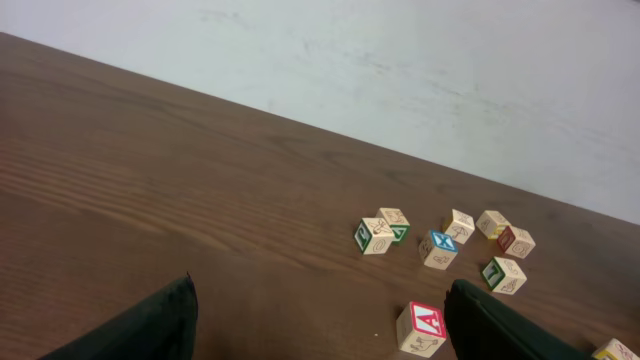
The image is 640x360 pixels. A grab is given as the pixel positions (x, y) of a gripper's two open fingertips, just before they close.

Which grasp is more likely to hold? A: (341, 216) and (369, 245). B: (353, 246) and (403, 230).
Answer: B

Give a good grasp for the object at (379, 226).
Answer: [[351, 228], [384, 257]]

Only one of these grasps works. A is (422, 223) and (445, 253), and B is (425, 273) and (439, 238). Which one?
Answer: B

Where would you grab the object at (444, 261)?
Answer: [[411, 249], [456, 262]]

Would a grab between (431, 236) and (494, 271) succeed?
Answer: No

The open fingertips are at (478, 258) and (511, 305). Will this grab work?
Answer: Yes

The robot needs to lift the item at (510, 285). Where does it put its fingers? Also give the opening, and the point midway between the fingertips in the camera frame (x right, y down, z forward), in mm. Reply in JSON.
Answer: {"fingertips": [[476, 262], [522, 299]], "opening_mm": 61, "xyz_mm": [210, 119, 385]}

